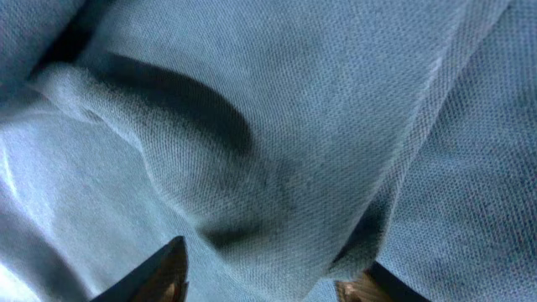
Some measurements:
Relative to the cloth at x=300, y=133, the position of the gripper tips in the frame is lower.
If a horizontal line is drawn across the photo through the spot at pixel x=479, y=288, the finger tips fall above it.
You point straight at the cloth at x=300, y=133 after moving 12 mm to the right and 37 mm up.
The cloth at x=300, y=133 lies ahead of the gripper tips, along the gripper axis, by 16 mm.
